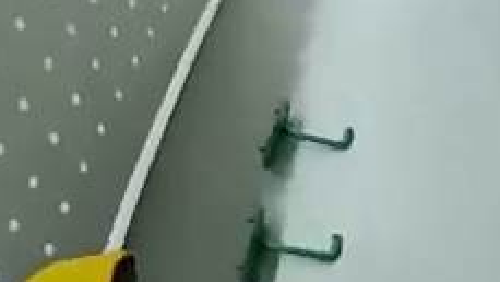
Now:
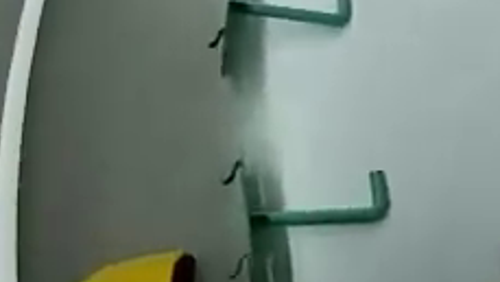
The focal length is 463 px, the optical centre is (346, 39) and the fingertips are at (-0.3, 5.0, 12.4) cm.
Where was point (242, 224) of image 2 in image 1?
[251, 246]
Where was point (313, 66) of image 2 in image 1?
[320, 171]
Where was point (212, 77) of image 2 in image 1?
[259, 169]
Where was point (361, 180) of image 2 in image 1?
[327, 236]
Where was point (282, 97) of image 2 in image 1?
[299, 190]
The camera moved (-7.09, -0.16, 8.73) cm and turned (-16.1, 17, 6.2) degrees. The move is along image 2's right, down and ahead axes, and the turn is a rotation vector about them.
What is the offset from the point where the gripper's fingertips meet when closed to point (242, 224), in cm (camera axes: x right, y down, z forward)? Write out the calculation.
Same point in image 1: (251, 246)
Lens distortion: large, but it has little effect on this depth
Corrected for the turn = (251, 246) rotated by (16.1, -17, -6.2) degrees = (127, 133)
Parallax in x = 127 - 242 = -115 px
Pixels from centre = 127 - 346 = -219 px
Depth = (focal length * move right - pixels from centre * move ahead) / parallax = (463 * (-7.09) - (-219) * 8.73) / (-115) = (-3282.67 - (-1911.87)) / (-115) = -1370.8 / (-115) = 11.9 cm
Right of the camera: about -2.9 cm
Down from the camera: about 5.1 cm
From the fingertips = (right, down, depth) - fingertips = (-2.9, 5.1, 11.9) - (-0.3, 5.0, 12.4) = (-2.6, 0.1, -0.5) cm
Between the fingers? maybe
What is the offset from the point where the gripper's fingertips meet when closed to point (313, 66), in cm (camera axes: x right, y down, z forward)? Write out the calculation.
Same point in image 1: (320, 171)
Lens distortion: small
Corrected for the turn = (320, 171) rotated by (16.1, -17, -6.2) degrees = (187, 50)
Parallax in x = 187 - 313 = -126 px
Pixels from centre = 187 - 346 = -159 px
Depth = (focal length * move right - pixels from centre * move ahead) / parallax = (463 * (-7.09) - (-159) * 8.73) / (-126) = (-3282.67 - (-1388.07)) / (-126) = -1894.6 / (-126) = 15.0 cm
Right of the camera = (x - centre x) * depth / focal length = (313 - 346) * 15.0 / 463 = -1.1 cm
Down from the camera = (y - centre y) * depth / focal length = (66 - 39) * 15.0 / 463 = 0.9 cm
From the fingertips = (right, down, depth) - fingertips = (-1.1, 0.9, 15.0) - (-0.3, 5.0, 12.4) = (-0.8, -4.1, 2.6) cm
Between the fingers? no
